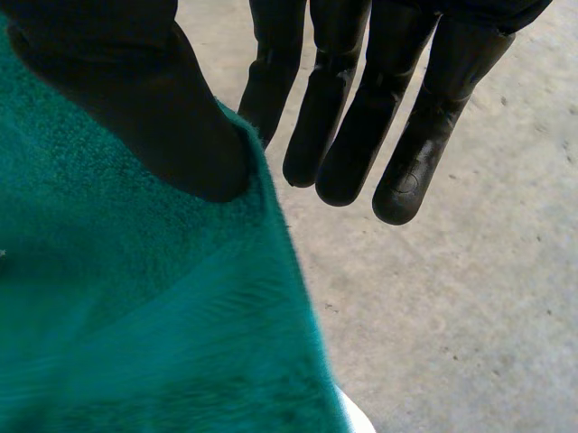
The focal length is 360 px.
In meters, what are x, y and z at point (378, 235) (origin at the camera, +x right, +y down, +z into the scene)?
(0.176, 0.042, 0.675)

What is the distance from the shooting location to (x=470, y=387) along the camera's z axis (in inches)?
25.97

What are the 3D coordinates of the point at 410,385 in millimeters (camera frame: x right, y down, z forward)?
(242, 334, 685)

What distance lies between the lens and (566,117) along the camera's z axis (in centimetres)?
58.5

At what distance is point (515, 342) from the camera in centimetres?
63.5

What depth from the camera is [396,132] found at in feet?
2.147

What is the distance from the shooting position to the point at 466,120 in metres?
0.624

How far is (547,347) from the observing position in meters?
0.623

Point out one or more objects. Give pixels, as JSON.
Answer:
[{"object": "towel", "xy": [136, 316]}]

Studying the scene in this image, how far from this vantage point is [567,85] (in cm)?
58.1

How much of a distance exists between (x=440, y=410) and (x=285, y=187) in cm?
52.4

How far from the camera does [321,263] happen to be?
70.4 centimetres

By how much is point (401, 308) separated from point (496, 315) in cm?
16.5

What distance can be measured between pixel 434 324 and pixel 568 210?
0.982 ft

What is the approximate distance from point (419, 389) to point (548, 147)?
0.496 meters
